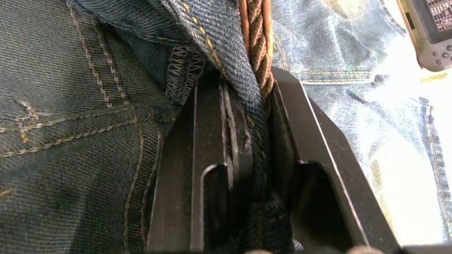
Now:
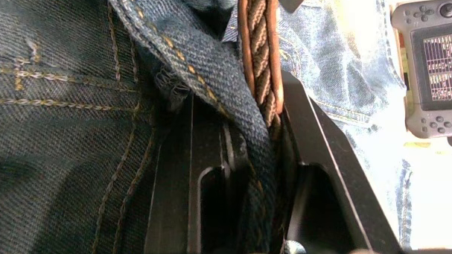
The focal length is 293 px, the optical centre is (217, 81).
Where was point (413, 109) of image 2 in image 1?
[422, 45]
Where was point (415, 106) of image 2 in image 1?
[423, 42]
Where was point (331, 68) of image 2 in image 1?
[319, 36]
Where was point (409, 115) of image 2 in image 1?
[420, 52]
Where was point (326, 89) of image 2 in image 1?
[319, 56]
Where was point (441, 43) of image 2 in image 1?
out of view
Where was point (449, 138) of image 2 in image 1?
out of view
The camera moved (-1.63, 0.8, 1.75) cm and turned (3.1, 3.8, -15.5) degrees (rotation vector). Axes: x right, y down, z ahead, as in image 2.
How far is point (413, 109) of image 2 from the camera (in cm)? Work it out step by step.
Same point in image 1: (422, 45)
Lens distortion: small
Corrected for the turn = (422, 45) rotated by (-3.1, -3.8, 15.5) degrees = (394, 113)
Shift in x = 394 - 413 = -19 px
Pixels from centre = 394 - 217 = 177 px
Depth = (focal length * move right - pixels from centre * move ahead) / shift = (293 * (-1.63) - 177 * 1.75) / (-19) = (-477.59 - 309.75) / (-19) = -787.34 / (-19) = 41.4 cm
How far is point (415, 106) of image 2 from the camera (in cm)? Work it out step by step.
Same point in image 1: (423, 42)
Lens distortion: too large to triangulate
Depth by eye ~ 41.6 cm
